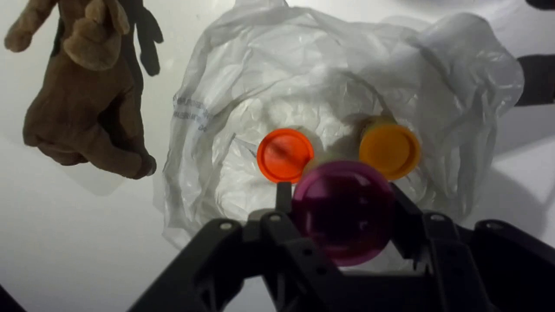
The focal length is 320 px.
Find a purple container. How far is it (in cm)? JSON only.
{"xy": [344, 198], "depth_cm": 14.8}
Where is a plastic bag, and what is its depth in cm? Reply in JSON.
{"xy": [292, 67], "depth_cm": 28.6}
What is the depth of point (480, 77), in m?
0.25
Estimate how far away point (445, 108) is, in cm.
27.7
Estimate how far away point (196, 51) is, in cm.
25.3
